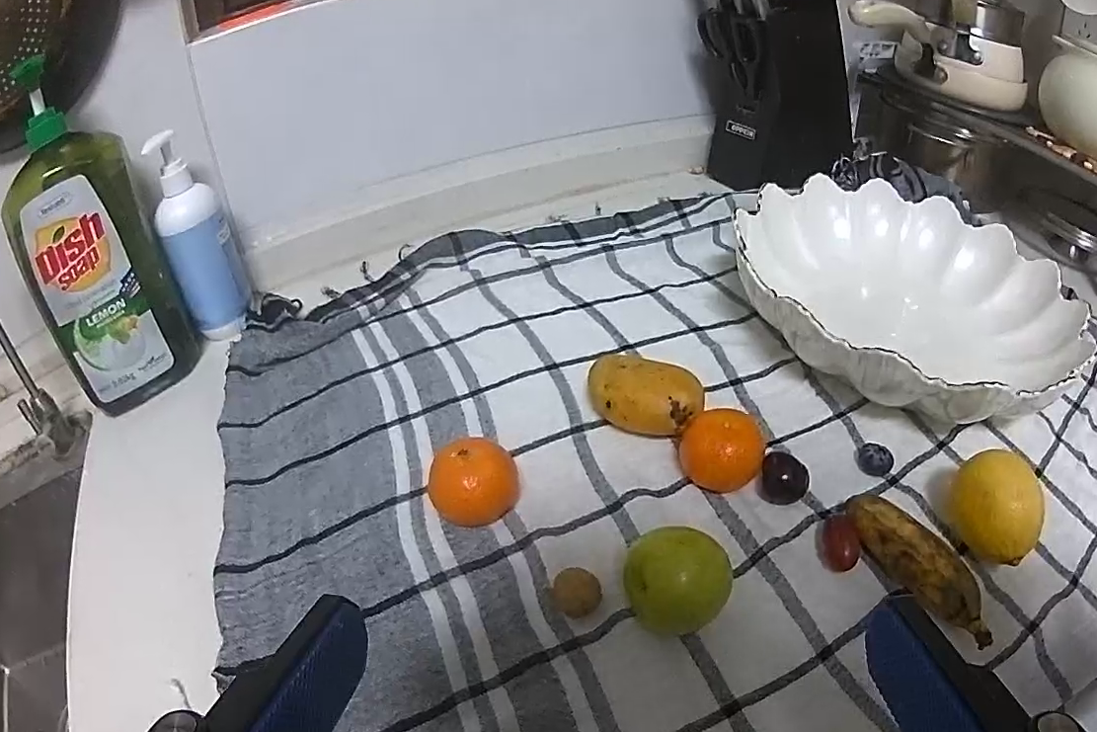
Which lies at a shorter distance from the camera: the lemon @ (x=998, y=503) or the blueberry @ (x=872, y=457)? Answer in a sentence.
Comparing the lemon @ (x=998, y=503) and the blueberry @ (x=872, y=457), the smaller distance from the camera belongs to the lemon.
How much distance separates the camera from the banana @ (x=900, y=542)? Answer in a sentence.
The image puts the banana @ (x=900, y=542) at a depth of 27.3 cm.
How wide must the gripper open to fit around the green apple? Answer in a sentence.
To fit around the green apple, the fingers should spread 4.7 cm.
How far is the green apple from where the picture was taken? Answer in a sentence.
From the lens, the green apple is about 24.8 cm away.
